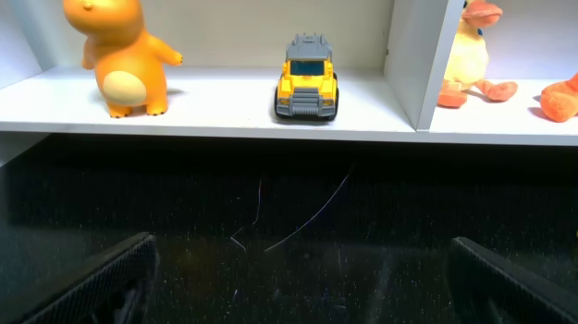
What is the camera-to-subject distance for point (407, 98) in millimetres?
325

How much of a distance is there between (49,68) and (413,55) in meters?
0.545

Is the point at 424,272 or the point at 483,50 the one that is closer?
the point at 424,272

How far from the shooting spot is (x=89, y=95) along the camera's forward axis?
38.0 cm

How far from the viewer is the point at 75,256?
0.921 feet

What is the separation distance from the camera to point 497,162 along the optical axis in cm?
41.2

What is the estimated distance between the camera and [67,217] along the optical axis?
1.062ft

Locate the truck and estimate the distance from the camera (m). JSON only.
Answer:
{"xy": [307, 78], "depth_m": 0.285}

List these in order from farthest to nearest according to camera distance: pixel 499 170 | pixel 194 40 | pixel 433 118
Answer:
1. pixel 194 40
2. pixel 499 170
3. pixel 433 118

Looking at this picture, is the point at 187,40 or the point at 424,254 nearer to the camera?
the point at 424,254

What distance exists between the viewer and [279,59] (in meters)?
0.465

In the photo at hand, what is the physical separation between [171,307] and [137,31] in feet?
0.829

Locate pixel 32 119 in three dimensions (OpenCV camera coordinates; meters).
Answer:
(-0.280, -0.047, 0.320)

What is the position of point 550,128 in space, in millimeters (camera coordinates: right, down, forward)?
(259, -33, 298)

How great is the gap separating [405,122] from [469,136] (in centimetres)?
6.1

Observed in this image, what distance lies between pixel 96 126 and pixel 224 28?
9.23 inches

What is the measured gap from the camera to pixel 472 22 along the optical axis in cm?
32.5

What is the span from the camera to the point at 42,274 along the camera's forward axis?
263 mm
